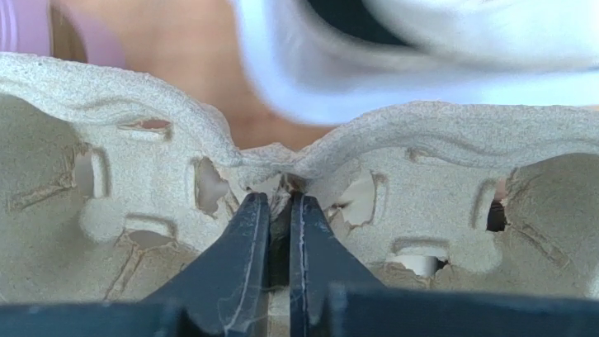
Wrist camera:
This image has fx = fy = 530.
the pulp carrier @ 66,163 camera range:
18.6 cm
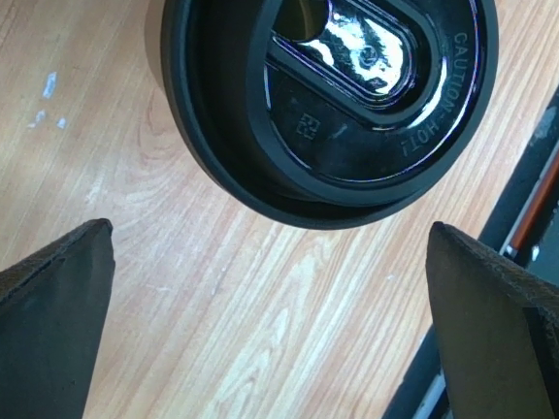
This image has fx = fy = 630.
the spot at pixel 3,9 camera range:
20.1 cm
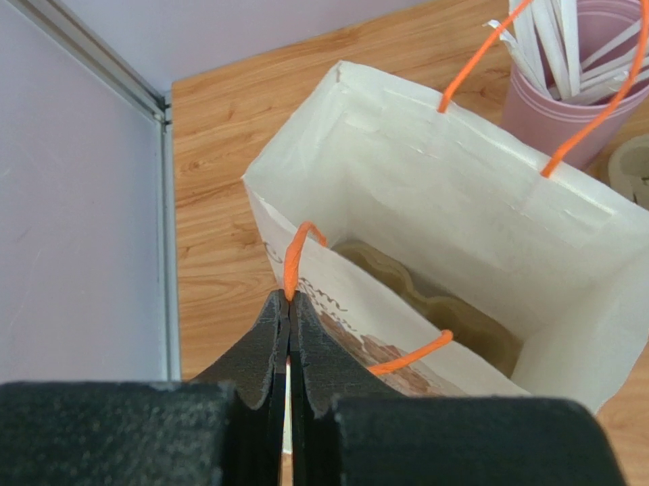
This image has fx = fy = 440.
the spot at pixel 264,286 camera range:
54.9 cm
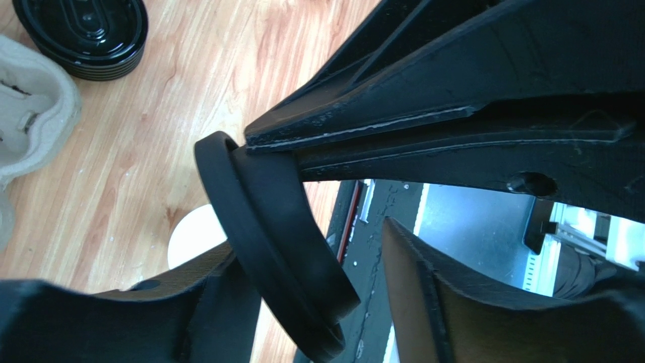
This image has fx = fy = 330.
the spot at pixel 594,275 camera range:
86.6 cm
